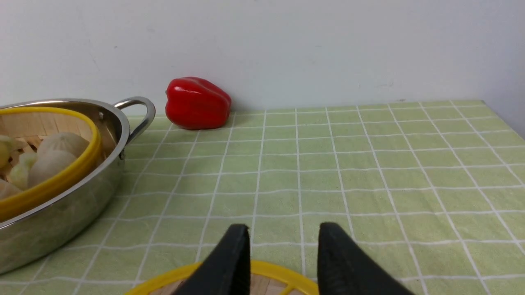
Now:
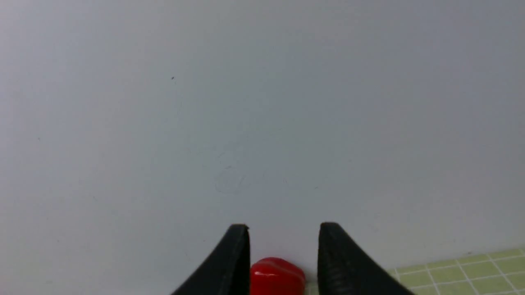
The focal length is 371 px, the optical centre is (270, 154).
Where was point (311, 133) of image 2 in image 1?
out of view
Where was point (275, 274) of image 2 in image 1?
[197, 92]
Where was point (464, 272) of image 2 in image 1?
[393, 115]
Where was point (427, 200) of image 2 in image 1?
[377, 32]
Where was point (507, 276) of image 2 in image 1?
[435, 121]
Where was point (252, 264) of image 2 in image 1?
[173, 79]
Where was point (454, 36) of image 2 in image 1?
out of view
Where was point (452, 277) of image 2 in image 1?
[381, 118]
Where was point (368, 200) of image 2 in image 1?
[315, 22]
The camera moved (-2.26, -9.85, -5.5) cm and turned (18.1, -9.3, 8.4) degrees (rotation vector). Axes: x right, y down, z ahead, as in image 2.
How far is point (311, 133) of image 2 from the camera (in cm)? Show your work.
In image 1: out of view, so can't triangulate
Depth by eye ≈ 54.5 cm
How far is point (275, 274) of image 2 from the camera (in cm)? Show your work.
In image 1: (197, 92)
Lens distortion: small
Without the rotation = (197, 92) rotated by (-18.1, 9.3, -8.4) degrees = (259, 217)
Disparity in y = 217 − 274 = -57 px
Pixels from centre = 217 − 154 = 63 px
Depth = (focal length × move down − pixels from centre × move ahead) / disparity = (371 × (-9.85) − 63 × (-5.5)) / (-57) = (-3654.35 − (-346.5)) / (-57) = -3307.85 / (-57) = 58.0 cm
